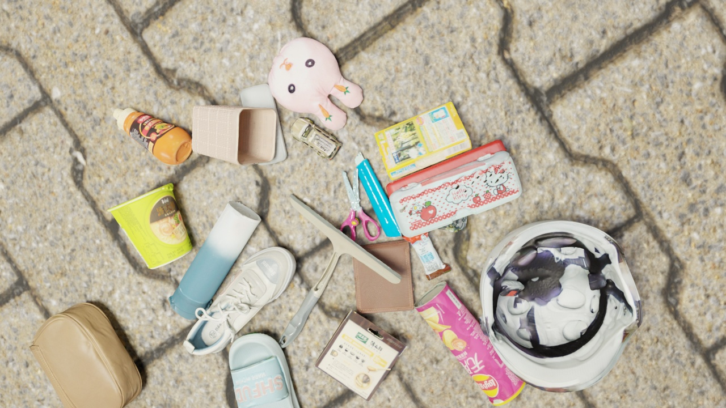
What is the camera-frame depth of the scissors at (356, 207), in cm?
89.0
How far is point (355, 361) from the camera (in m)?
0.873
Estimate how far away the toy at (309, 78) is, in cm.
86.8
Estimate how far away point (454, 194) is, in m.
0.787
